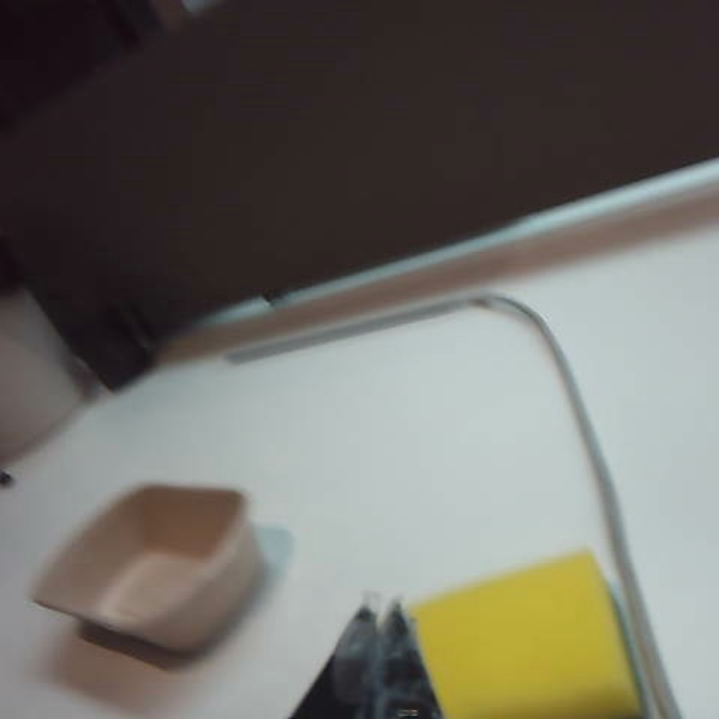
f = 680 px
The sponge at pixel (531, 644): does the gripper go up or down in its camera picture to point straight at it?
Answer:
Down.
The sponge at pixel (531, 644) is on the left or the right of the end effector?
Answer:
Right.
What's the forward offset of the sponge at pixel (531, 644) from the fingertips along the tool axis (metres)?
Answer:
0.120 meters.
